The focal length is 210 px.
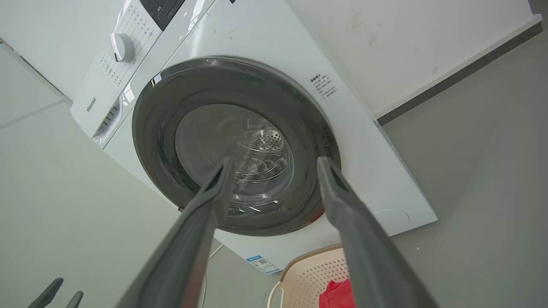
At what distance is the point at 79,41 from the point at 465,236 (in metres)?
1.728

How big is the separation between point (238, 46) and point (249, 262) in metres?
0.724

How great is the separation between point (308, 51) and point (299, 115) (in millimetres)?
112

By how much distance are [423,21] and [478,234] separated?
0.777 meters

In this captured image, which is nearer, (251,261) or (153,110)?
(153,110)

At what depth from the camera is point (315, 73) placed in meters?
0.388

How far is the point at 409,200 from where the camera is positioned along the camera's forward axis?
20.40 inches

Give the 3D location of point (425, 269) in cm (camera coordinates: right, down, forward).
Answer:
(38.3, 29.4, 51.2)

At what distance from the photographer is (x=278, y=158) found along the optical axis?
0.571 meters

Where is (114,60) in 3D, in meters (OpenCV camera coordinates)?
(-0.346, -0.200, 0.452)

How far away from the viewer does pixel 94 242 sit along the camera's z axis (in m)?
0.966

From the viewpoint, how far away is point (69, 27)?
0.997 metres

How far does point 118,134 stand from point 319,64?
1.724 feet

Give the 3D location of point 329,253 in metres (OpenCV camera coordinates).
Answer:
(0.155, 0.277, 0.576)

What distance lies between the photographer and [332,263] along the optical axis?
0.589 metres

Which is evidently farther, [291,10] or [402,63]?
[402,63]

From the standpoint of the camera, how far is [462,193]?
0.575 m

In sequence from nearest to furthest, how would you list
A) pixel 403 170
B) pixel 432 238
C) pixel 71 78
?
pixel 403 170, pixel 432 238, pixel 71 78

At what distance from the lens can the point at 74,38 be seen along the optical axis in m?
1.022

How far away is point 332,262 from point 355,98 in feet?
1.479

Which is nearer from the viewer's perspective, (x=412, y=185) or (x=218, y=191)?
(x=218, y=191)

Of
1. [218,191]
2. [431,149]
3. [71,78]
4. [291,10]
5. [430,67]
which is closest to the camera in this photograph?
[218,191]

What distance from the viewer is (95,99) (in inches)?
20.13
